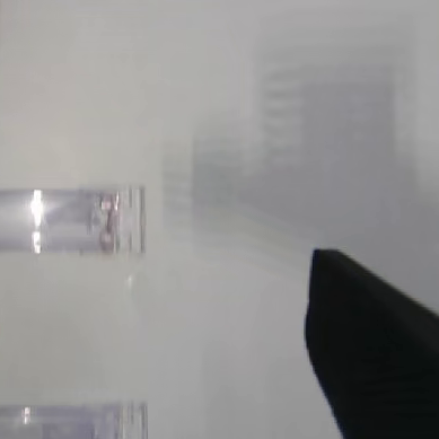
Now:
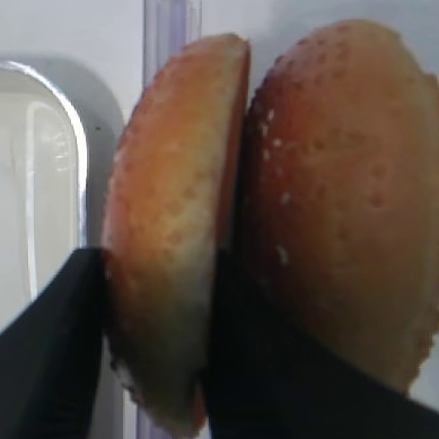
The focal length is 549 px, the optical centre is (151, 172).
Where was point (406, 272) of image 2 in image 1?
out of view
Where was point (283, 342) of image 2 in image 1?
on the gripper
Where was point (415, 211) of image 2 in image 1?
out of view
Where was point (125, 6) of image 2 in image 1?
out of view
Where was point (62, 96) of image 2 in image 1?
out of view
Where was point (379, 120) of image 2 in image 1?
out of view
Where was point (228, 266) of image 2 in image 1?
on the gripper
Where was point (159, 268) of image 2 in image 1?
out of view
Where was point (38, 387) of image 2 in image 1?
on the gripper
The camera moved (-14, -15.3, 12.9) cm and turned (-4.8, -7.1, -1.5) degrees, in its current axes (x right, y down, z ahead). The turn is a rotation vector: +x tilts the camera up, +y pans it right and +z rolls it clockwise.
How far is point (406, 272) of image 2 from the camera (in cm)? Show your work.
Same point in image 1: out of view, so can't triangulate
Depth ≈ 9.7 cm
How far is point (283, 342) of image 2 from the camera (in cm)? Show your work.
Same point in image 1: it moves with the camera, so can't triangulate
Depth ≈ 8.1 cm
